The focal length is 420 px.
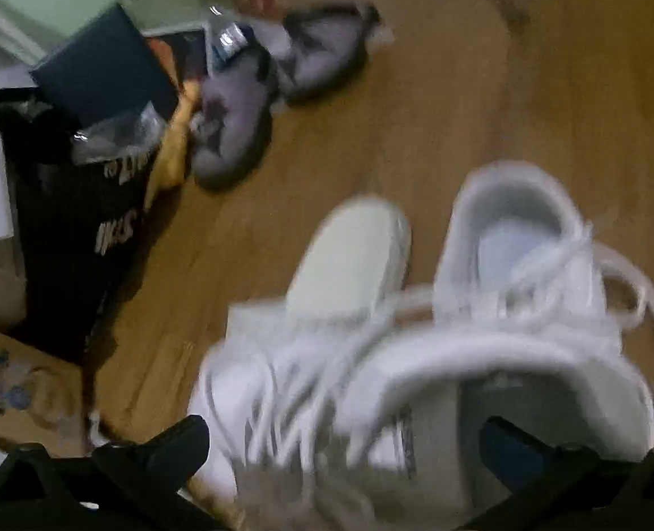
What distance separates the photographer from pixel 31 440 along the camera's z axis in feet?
1.172

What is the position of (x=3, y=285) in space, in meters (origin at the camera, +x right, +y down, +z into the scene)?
(-0.381, 0.008, 0.391)

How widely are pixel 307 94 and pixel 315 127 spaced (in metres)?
0.060

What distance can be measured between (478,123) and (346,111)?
0.599 ft

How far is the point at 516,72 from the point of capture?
1.316 ft

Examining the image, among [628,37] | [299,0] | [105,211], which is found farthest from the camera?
[299,0]

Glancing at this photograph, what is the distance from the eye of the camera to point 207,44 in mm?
640

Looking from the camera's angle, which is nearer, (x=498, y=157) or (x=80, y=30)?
(x=498, y=157)

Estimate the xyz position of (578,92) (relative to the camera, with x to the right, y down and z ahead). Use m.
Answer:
(0.245, -0.182, 0.344)

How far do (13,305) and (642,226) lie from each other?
2.127 feet

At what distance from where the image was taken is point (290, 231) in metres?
0.437

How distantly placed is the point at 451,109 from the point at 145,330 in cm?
43.6

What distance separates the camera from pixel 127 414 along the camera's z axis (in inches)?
16.88

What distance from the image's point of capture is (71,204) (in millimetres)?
433

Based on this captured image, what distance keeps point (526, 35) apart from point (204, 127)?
43.7cm

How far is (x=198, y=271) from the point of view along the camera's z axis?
0.488 meters

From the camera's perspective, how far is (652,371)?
0.199 m

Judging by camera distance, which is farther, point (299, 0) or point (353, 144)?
point (299, 0)

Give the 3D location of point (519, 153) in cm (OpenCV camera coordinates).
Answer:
(16.9, -10.4, 34.1)

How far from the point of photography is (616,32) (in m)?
0.362

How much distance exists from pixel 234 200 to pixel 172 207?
5.72 inches

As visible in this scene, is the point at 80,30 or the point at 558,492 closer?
the point at 558,492

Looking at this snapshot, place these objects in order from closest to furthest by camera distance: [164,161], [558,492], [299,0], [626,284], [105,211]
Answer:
[558,492] → [626,284] → [105,211] → [164,161] → [299,0]
